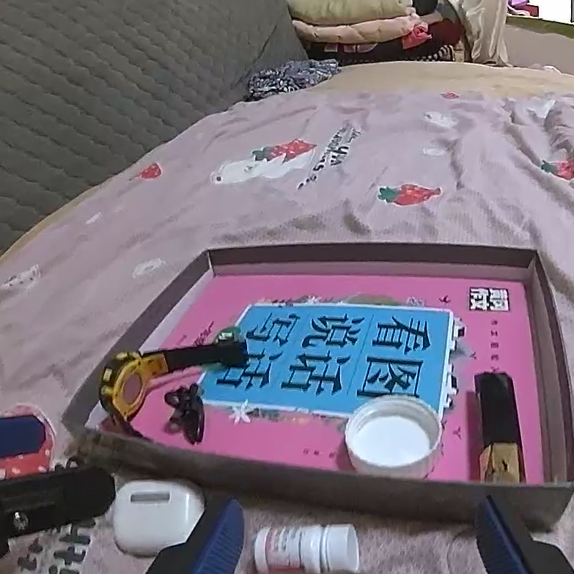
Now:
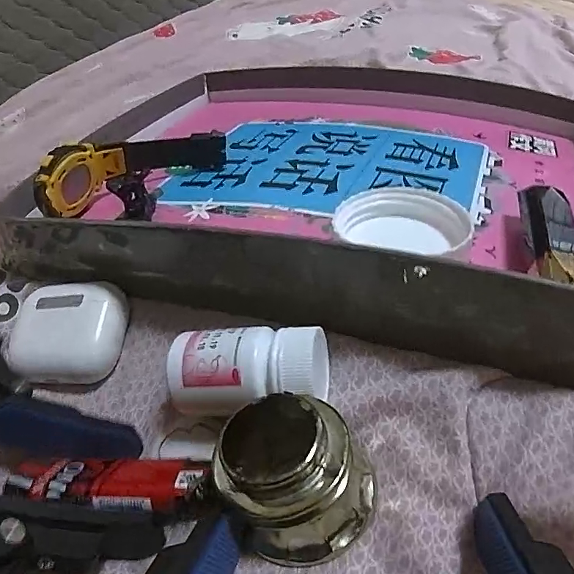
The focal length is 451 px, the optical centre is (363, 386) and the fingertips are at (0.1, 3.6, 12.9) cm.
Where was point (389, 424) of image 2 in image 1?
[400, 571]
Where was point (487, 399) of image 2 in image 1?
[459, 544]
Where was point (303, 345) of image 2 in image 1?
[341, 544]
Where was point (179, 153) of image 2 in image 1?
[210, 356]
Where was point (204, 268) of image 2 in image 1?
[260, 483]
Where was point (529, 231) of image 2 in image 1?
[481, 420]
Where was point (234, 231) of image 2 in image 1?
[280, 463]
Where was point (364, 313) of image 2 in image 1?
[374, 501]
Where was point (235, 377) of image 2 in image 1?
[301, 566]
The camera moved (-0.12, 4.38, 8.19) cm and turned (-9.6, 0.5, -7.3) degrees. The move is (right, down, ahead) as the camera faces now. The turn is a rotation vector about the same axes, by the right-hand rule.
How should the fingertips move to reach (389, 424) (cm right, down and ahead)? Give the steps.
Same point in image 1: (400, 571)
Lens distortion: too large to triangulate
Depth ~ 13.3 cm
Right of the camera = (x - centre x) * depth / focal length = (389 - 363) * 13.3 / 451 = 0.8 cm
Down from the camera = (y - centre y) * depth / focal length = (424 - 386) * 13.3 / 451 = 1.1 cm
From the fingertips = (right, down, depth) - fingertips = (0.8, 1.1, 13.3) - (0.1, 3.6, 12.9) = (0.7, -2.5, 0.4) cm
Between the fingers? no
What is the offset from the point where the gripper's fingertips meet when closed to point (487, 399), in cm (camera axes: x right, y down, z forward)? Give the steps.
Same point in image 1: (459, 544)
Lens distortion: too large to triangulate
Depth ~ 13.2 cm
Right of the camera ~ 3.8 cm
Down from the camera ~ 0.4 cm
From the fingertips = (right, down, depth) - fingertips = (3.8, 0.4, 13.2) - (0.1, 3.6, 12.9) = (3.7, -3.2, 0.3) cm
Between the fingers? no
